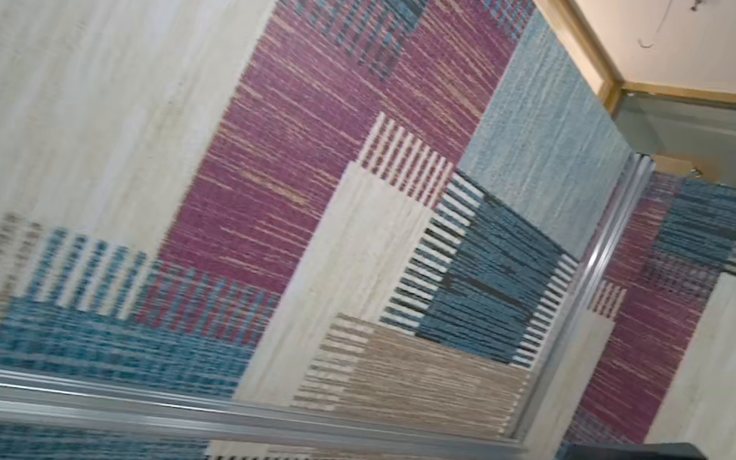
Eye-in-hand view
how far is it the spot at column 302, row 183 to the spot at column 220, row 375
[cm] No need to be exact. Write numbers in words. twenty-one centimetres
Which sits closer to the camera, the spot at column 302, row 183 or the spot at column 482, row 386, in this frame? the spot at column 302, row 183
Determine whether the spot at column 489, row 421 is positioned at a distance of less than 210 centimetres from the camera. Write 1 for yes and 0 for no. 1
